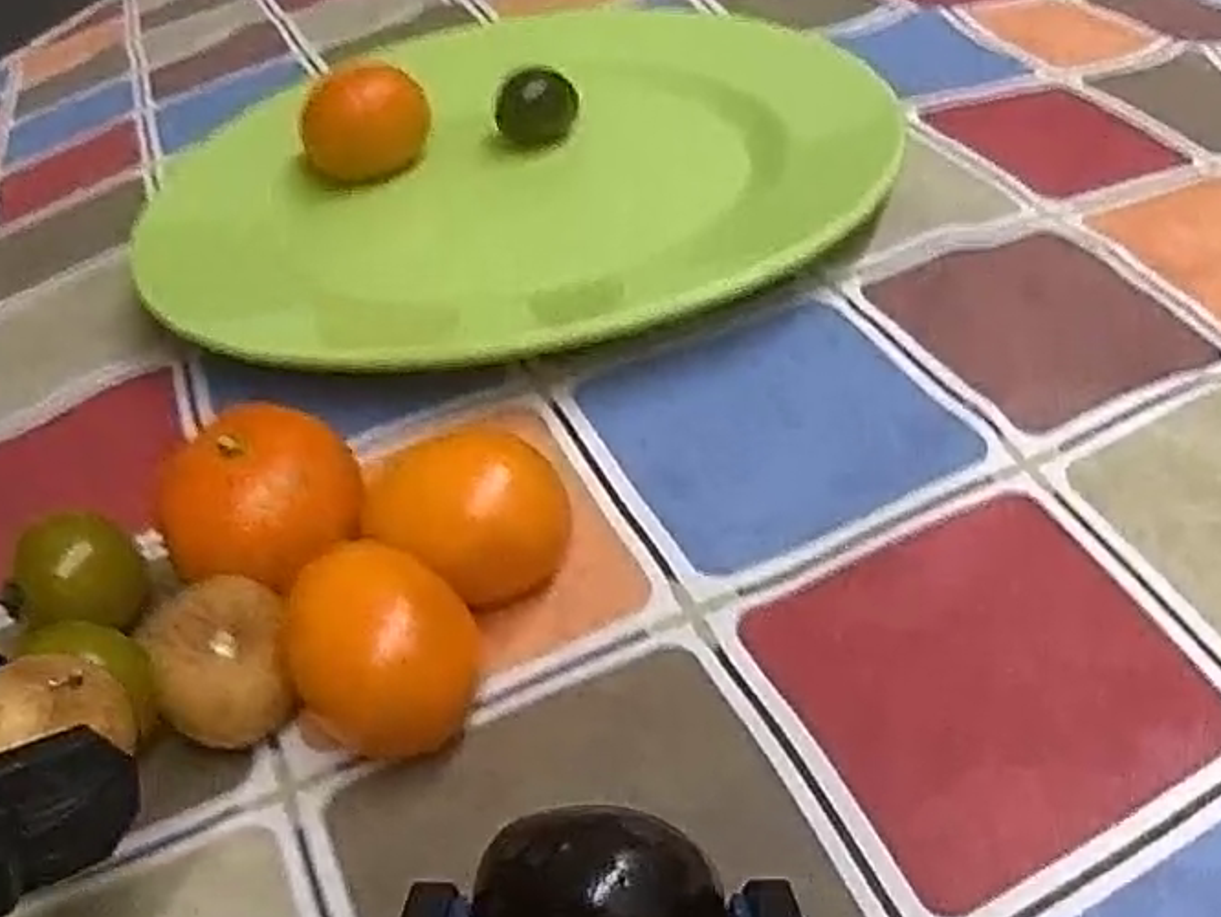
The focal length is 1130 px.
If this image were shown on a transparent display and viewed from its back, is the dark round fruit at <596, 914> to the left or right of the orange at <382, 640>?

left

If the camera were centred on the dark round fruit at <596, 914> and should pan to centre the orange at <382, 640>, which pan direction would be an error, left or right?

right

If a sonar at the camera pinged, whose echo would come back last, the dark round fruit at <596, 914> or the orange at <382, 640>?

the orange

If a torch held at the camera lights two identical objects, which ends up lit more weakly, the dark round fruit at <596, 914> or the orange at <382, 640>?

the orange

